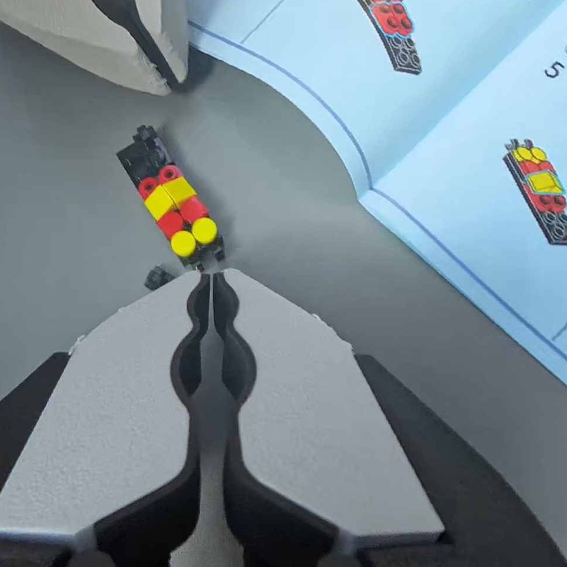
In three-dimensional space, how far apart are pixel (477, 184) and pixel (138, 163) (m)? 0.114m
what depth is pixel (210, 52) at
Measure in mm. 161mm
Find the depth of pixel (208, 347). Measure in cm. 15.3cm
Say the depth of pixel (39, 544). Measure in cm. 5.6cm
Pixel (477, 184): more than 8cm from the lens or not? yes
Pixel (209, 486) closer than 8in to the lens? yes
